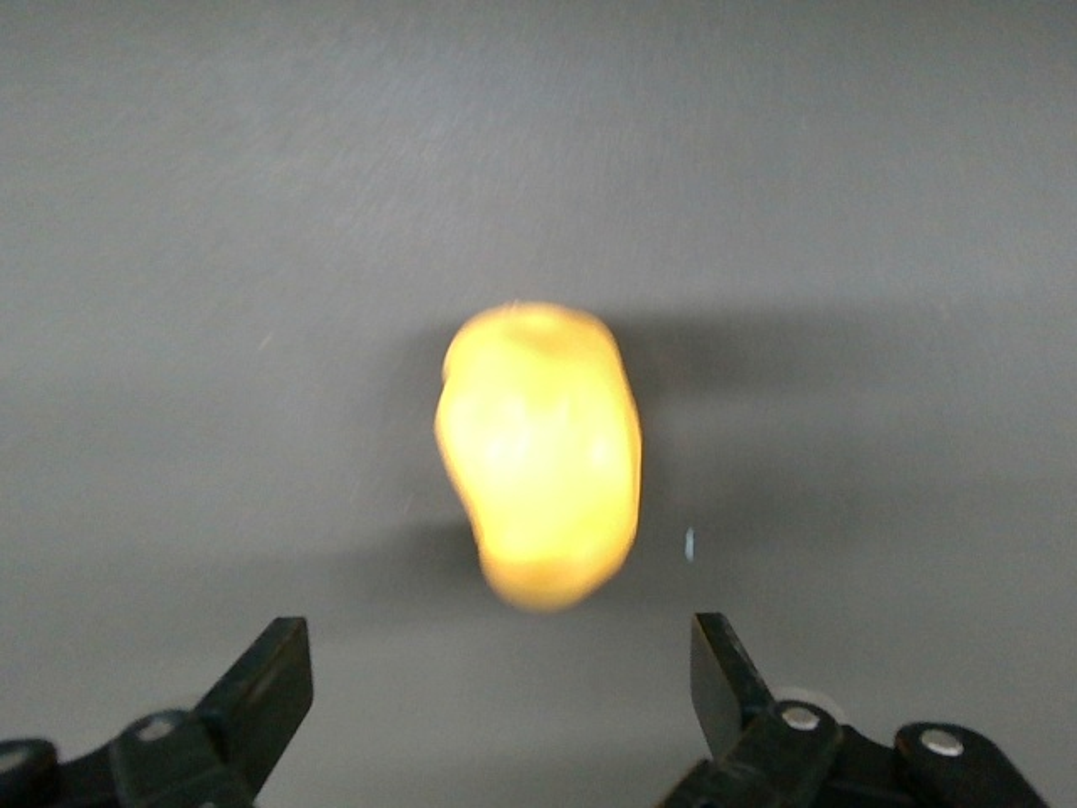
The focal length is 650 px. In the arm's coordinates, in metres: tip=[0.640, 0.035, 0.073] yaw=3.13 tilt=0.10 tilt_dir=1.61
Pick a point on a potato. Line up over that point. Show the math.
Potato: pixel (539, 451)
Where the gripper would land: (509, 586)
Gap right in the picture ~ 0.009 m
Gap up in the picture ~ 0.045 m
Picture right, in the arm's axes = (cos(yaw), sin(yaw)) = (cos(3.13), sin(3.13)) = (-1.000, 0.012)
Picture up, in the arm's axes = (-sin(yaw), cos(yaw)) = (-0.012, -1.000)
Move = gap right * picture right + gap up * picture up = 0.009 * (-1.000, 0.012) + 0.045 * (-0.012, -1.000) = (-0.010, -0.045) m
Goal = tip + move = (0.640, 0.035) + (-0.010, -0.045) = (0.630, -0.010) m
Length of the move = sqrt((-0.010)**2 + (-0.045)**2) = 0.046 m
Lined up already (within 0.02 m)? 0.046 >= 0.02, so no
